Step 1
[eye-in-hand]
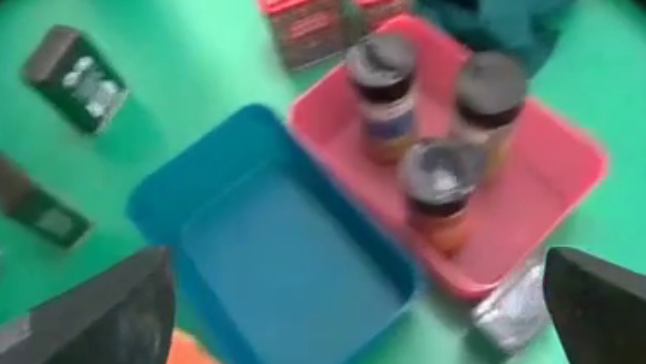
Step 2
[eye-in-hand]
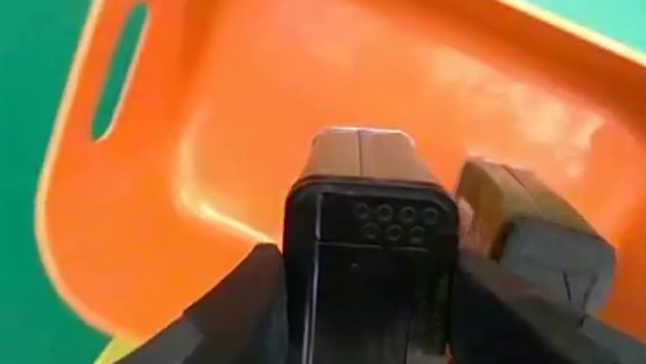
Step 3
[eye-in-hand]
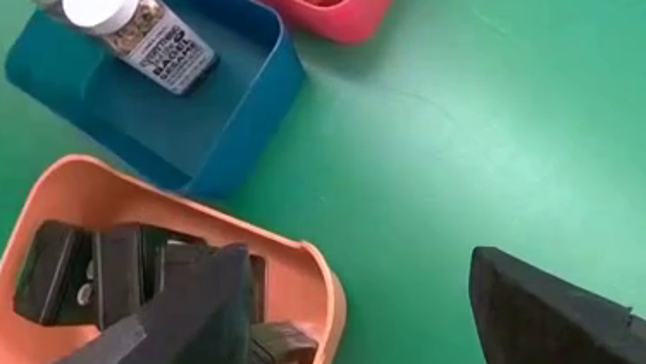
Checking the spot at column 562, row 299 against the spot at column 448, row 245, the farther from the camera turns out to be the spot at column 448, row 245.
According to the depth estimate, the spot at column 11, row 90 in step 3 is 46.7 cm from the camera.
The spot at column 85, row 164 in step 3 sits 33.6 cm from the camera.
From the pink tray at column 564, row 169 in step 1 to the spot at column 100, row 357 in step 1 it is 36.7 cm.
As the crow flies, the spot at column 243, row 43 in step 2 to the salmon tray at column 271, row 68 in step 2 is 1.5 cm.
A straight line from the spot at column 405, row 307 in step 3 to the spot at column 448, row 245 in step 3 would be 4.5 cm long.
